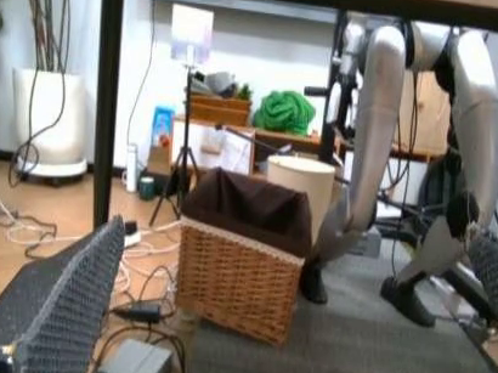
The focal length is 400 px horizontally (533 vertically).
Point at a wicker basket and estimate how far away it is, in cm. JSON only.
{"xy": [237, 282], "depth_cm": 96.0}
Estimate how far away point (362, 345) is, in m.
1.032
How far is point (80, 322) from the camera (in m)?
0.090
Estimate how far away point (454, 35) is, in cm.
103.2
